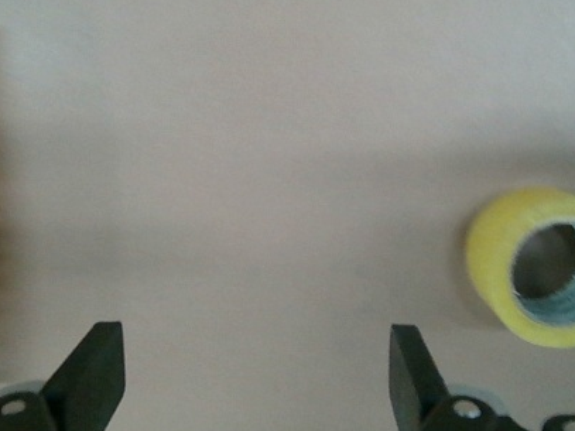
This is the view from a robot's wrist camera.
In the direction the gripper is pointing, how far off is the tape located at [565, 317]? 21.9 cm.
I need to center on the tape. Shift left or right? Right.
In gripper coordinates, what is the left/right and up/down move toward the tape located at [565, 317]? Right 20.7 cm; down 7.1 cm.
